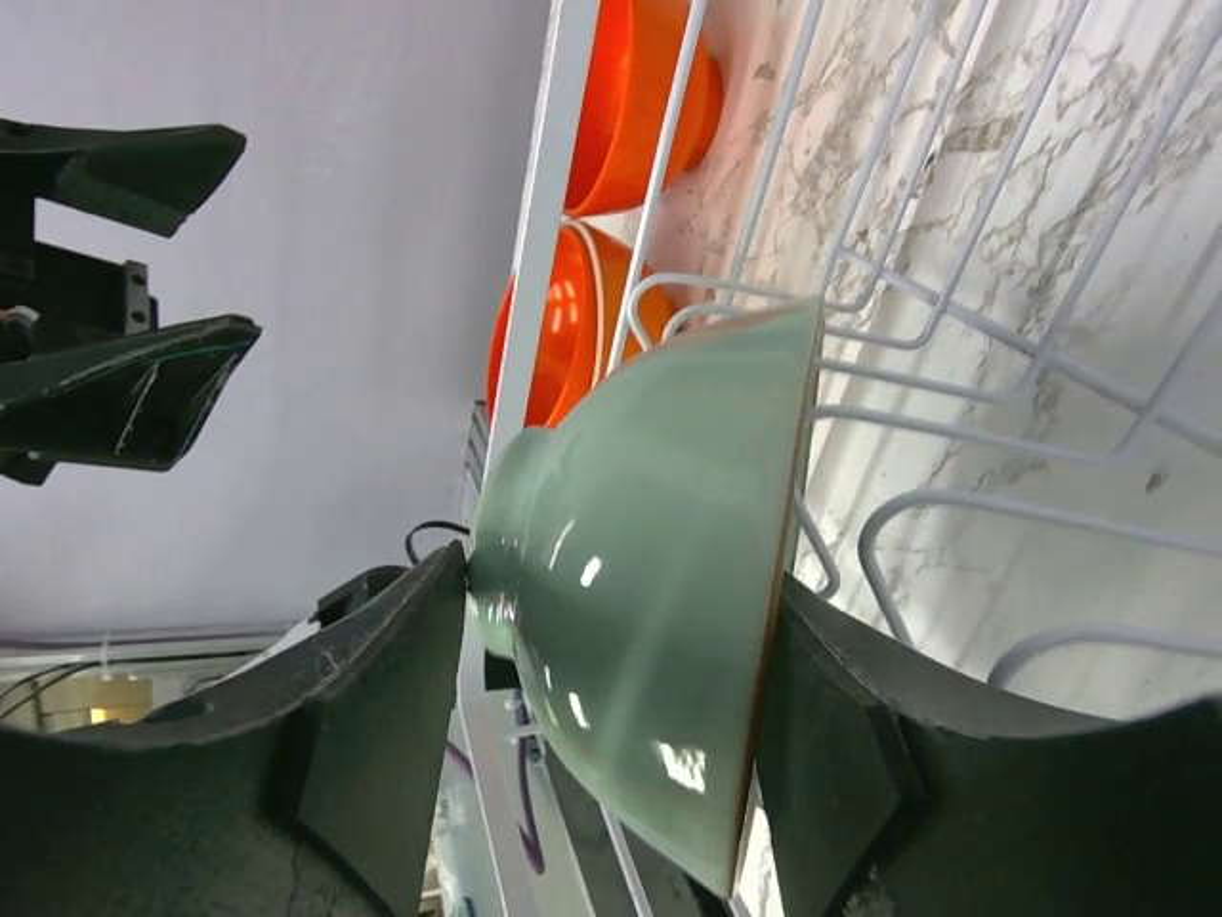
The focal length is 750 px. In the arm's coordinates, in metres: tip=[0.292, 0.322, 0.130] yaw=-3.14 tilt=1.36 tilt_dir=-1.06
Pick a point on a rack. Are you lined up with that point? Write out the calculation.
Rack: at (986, 176)
Going straight down, the gripper lands at: (597, 564)
Offset right in the image ≈ 0.006 m
Offset up in the image ≈ 0.107 m
Image right, in the arm's axes = (cos(yaw), sin(yaw)) = (cos(-3.14), sin(-3.14)) = (-1.000, -0.002)
Image up, in the arm's axes = (-sin(yaw), cos(yaw)) = (0.002, -1.000)
Move = offset right * image right + offset up * image up = 0.006 * (-1.000, -0.002) + 0.107 * (0.002, -1.000) = (-0.006, -0.107) m
Goal = tip + move = (0.292, 0.322) + (-0.006, -0.107) = (0.286, 0.215) m
Distance to move = sqrt((-0.006)^2 + (-0.107)^2) = 0.107 m
Lined up (within 0.02 m)? 0.107 >= 0.02, so no
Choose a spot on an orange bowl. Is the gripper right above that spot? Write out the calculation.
Orange bowl: at (638, 37)
Going straight down, the gripper lands at: (597, 564)
Offset right in the image ≈ -0.094 m, ignoring height (the point only appears right of the landing spot because of the viewpoint)
Offset up in the image ≈ 0.206 m
Image right, in the arm's axes = (cos(yaw), sin(yaw)) = (cos(-3.14), sin(-3.14)) = (-1.000, -0.002)
Image up, in the arm's axes = (-sin(yaw), cos(yaw)) = (0.002, -1.000)
Move = offset right * image right + offset up * image up = -0.094 * (-1.000, -0.002) + 0.206 * (0.002, -1.000) = (0.094, -0.206) m
Goal = tip + move = (0.292, 0.322) + (0.094, -0.206) = (0.386, 0.116) m
Distance to move = sqrt(0.094^2 + (-0.206)^2) = 0.226 m
Lined up (within 0.02 m)? 0.226 >= 0.02, so no
